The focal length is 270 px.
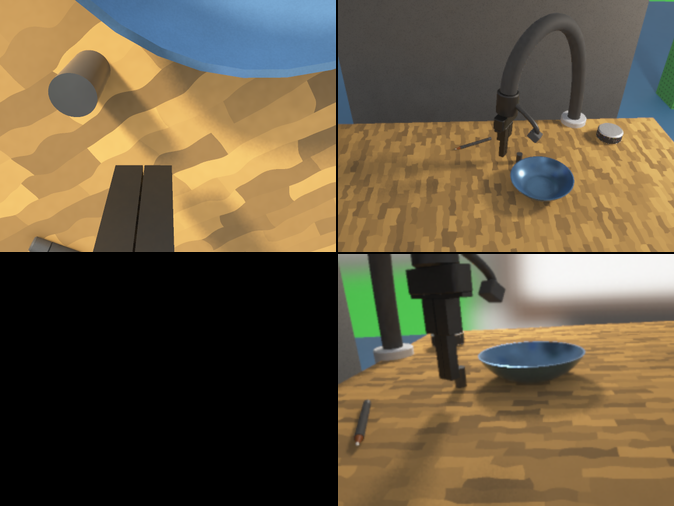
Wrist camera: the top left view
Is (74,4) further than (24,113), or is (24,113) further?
(24,113)

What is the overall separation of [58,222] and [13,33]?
129mm

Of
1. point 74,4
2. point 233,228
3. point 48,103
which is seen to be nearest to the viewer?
point 74,4

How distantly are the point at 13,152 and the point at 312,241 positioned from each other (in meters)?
0.22

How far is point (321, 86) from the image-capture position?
0.14m

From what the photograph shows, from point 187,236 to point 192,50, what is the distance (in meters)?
0.15

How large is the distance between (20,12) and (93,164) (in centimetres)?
8.8

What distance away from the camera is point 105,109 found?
0.14 m

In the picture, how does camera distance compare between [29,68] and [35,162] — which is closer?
[29,68]

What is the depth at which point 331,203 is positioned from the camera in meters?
0.18

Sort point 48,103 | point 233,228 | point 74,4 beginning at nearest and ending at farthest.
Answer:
1. point 74,4
2. point 48,103
3. point 233,228

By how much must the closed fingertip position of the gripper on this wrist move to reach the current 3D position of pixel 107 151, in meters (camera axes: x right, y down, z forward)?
(-0.024, -0.009, 0.028)

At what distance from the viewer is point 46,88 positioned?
0.14m

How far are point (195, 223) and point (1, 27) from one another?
16.4cm

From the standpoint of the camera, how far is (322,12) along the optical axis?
0.10 meters

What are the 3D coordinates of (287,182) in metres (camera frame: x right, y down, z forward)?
(0.077, 0.036, 0.174)

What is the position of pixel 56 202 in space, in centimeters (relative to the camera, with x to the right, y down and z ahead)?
(-7.5, 5.1, 17.9)

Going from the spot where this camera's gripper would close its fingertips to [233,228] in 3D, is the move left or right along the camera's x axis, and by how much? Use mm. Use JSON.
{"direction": "right", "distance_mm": 59}

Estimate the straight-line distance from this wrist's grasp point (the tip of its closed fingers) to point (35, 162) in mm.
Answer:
75

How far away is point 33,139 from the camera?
15.4 cm

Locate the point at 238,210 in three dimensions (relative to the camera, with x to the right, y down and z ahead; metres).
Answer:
(0.049, 0.058, 0.186)

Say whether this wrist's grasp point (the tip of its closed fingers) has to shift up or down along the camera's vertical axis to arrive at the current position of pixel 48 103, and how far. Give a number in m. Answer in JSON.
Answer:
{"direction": "up", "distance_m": 0.036}

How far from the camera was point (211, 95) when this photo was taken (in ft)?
0.46

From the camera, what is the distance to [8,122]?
148 mm

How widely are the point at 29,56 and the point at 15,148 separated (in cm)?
5.8

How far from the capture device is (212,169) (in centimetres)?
16.7
